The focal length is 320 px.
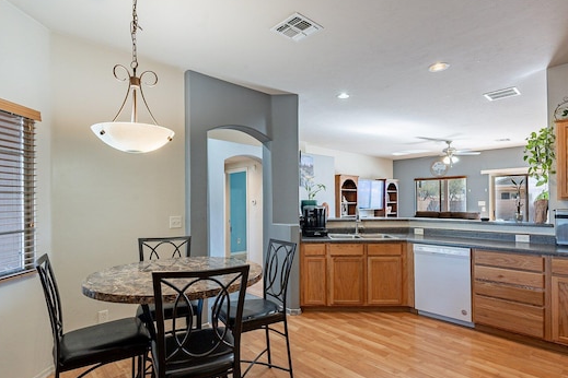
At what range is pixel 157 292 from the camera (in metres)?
1.37

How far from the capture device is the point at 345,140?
687cm

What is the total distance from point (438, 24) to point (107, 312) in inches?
137

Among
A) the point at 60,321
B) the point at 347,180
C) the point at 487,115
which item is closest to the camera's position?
the point at 60,321

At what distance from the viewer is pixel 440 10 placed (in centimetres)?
220

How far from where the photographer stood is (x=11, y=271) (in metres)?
2.17

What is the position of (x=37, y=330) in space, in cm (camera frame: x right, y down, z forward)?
(-178, 103, 230)

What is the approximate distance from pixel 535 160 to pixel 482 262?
3.74 ft

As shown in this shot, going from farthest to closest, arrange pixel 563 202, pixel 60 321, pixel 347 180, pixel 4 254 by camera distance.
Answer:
1. pixel 347 180
2. pixel 563 202
3. pixel 4 254
4. pixel 60 321

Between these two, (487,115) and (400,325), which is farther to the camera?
(487,115)

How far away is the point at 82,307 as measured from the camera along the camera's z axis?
258 centimetres

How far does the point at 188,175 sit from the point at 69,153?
38.5 inches

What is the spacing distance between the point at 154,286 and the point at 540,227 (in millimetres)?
3719

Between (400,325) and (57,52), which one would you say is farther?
(400,325)

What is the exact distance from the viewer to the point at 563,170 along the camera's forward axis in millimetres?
2894

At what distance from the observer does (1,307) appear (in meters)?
2.07

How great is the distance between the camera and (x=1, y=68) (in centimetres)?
214

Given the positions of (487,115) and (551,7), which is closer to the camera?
(551,7)

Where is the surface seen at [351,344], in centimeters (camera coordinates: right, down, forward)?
(62, 142, 285)

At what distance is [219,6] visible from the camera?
2189 millimetres

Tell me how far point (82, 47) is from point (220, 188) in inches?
119

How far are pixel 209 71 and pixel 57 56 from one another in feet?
4.07

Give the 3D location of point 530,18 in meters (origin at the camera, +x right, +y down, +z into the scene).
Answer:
(1.73, -1.20, 2.27)
